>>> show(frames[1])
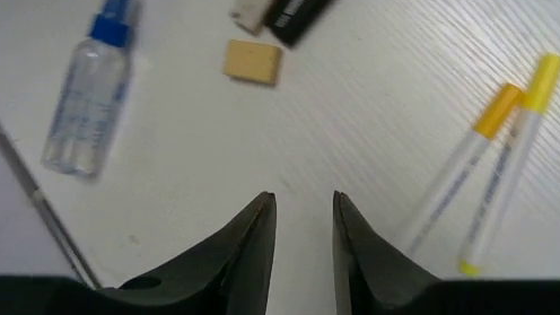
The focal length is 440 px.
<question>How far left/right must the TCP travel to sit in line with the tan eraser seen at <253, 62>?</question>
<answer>left: 3.6 cm</answer>
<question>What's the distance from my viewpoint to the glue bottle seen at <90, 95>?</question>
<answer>28.9 cm</answer>
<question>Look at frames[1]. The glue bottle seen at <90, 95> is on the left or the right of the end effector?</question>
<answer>left</answer>
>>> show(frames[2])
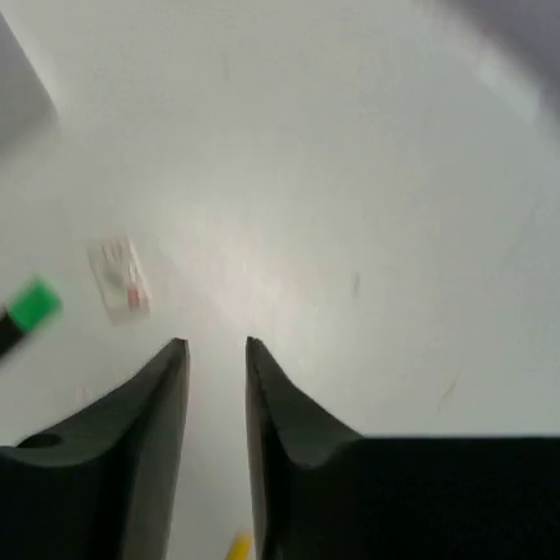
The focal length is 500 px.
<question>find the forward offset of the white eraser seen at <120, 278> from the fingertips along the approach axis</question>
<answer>18.3 cm</answer>
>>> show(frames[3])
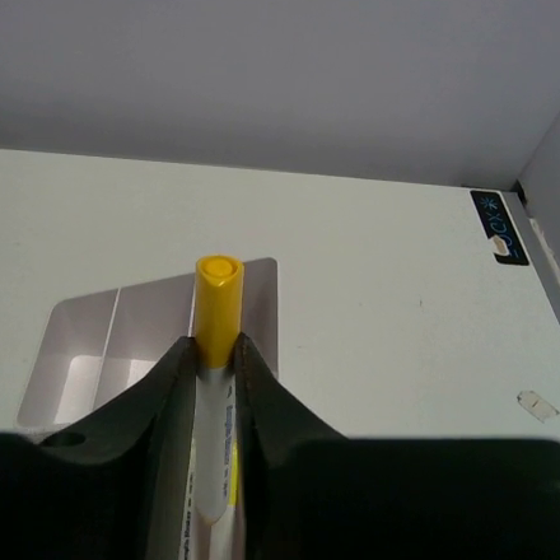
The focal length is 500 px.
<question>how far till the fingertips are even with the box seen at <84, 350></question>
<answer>12.7 cm</answer>
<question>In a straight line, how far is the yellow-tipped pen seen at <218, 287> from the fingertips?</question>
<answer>2.8 cm</answer>
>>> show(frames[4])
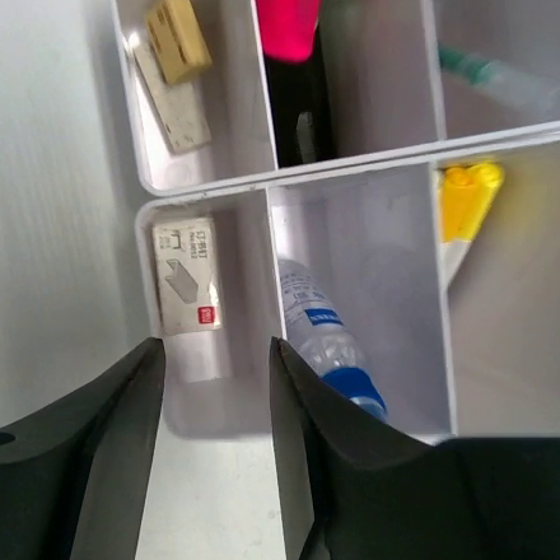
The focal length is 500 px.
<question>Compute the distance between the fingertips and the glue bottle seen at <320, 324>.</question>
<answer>6.4 cm</answer>
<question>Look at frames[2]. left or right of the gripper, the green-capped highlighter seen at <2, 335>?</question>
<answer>left</answer>
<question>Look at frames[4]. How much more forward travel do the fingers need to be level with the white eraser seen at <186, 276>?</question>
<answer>8.4 cm</answer>
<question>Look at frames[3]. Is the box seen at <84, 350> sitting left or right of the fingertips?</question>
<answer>left</answer>
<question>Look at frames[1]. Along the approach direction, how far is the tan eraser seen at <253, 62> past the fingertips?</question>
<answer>12.8 cm</answer>
